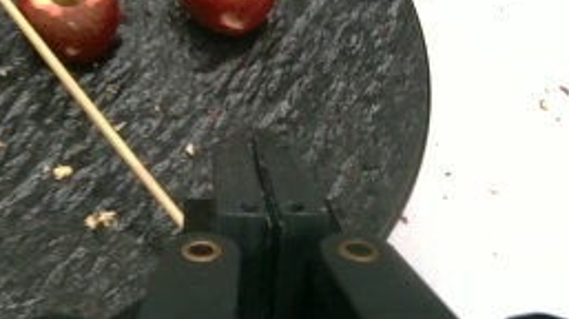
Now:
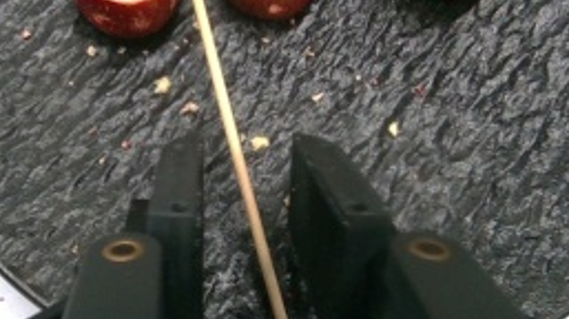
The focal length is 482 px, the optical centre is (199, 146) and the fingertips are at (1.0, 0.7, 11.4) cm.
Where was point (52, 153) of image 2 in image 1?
out of view
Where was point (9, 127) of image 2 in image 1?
out of view
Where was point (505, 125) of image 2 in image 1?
[290, 136]
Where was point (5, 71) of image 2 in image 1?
out of view
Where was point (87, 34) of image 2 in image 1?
out of view
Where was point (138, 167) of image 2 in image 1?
out of view
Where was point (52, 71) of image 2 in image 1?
out of view
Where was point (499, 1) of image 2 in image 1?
[274, 38]
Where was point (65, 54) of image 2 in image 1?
out of view
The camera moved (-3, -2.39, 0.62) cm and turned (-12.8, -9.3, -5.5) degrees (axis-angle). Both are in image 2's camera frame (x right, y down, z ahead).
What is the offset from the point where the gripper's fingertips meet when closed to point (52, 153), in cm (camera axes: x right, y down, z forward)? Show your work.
Match in image 1: out of view, so can't triangulate
Estimated depth ≈ 11.9 cm
Right of the camera = (x - centre x) * depth / focal length = (52 - 199) * 11.9 / 482 = -3.6 cm
Down from the camera = (y - centre y) * depth / focal length = (153 - 146) * 11.9 / 482 = 0.2 cm
Offset = (right, down, depth) - fingertips = (-3.6, 0.2, 11.9) - (1.0, 0.7, 11.4) = (-4.6, -0.5, 0.5) cm
If I closed now, would that point be between the fingertips? maybe
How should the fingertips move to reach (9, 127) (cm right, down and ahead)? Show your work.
Match in image 1: out of view, so can't triangulate
Estimated depth ≈ 11.9 cm
Right of the camera = (x - centre x) * depth / focal length = (9 - 199) * 11.9 / 482 = -4.7 cm
Down from the camera = (y - centre y) * depth / focal length = (127 - 146) * 11.9 / 482 = -0.5 cm
Offset = (right, down, depth) - fingertips = (-4.7, -0.5, 11.9) - (1.0, 0.7, 11.4) = (-5.7, -1.2, 0.5) cm
If I closed now, would that point be between the fingertips? no
